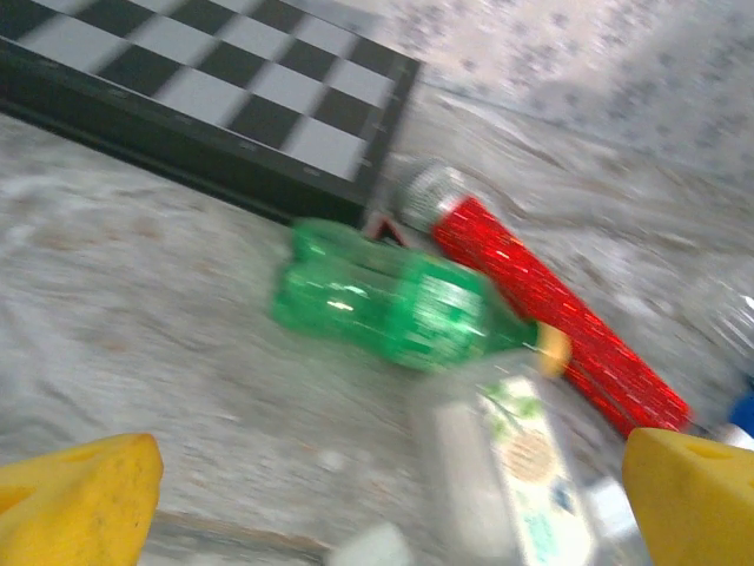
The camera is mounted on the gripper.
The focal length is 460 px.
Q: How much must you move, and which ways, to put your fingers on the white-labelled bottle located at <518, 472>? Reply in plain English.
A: That's 5.3 centimeters right, 7.8 centimeters down and 6.7 centimeters forward.
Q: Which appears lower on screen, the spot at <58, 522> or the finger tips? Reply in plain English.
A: The spot at <58, 522> is lower in the 2D image.
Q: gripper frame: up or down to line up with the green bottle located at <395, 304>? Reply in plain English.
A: In the gripper's frame, the vertical direction toward the green bottle located at <395, 304> is down.
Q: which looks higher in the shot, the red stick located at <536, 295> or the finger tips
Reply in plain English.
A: In the shot, the red stick located at <536, 295> appears higher than the finger tips.
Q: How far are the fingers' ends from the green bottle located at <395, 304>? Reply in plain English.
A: About 13.3 centimeters from the green bottle located at <395, 304>.
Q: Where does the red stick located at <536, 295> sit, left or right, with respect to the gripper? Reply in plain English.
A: Right, that's it.
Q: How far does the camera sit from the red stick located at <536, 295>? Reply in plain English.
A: Close to 27.8 centimeters.
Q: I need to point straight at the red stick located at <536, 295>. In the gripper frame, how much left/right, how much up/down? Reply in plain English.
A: Aligning the claw with the red stick located at <536, 295> in the gripper frame takes 8.9 centimeters right and 5.5 centimeters down.
